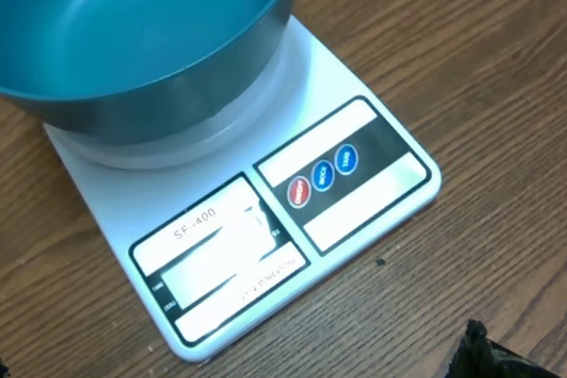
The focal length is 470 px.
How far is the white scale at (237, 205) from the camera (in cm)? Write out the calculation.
True size ≈ 15.2 cm
Edges: (112, 250), (374, 96)
Size in the image = √((374 - 112)² + (250 - 96)²) = 304 px
Distance = focal length · true size / size in the image = 470 · 15.2 / 304 = 23.5 cm
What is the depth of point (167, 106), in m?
0.180
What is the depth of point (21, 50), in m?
0.244
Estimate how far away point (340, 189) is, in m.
0.228
